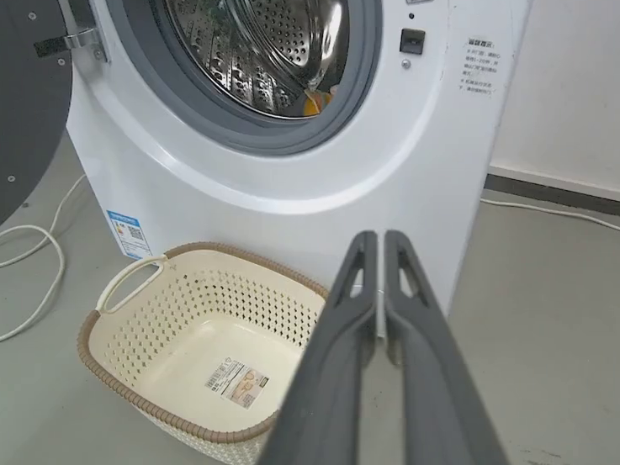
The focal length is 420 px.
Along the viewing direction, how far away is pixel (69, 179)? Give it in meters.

1.128 m.

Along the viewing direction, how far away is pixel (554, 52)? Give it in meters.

0.756 m.

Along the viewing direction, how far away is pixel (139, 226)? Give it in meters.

0.757 m.

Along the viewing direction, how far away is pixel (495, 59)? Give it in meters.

0.338 m.

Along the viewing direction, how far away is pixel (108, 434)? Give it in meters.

0.614 m.

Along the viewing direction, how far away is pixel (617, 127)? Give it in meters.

0.777 m.

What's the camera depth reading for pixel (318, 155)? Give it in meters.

0.513 m.

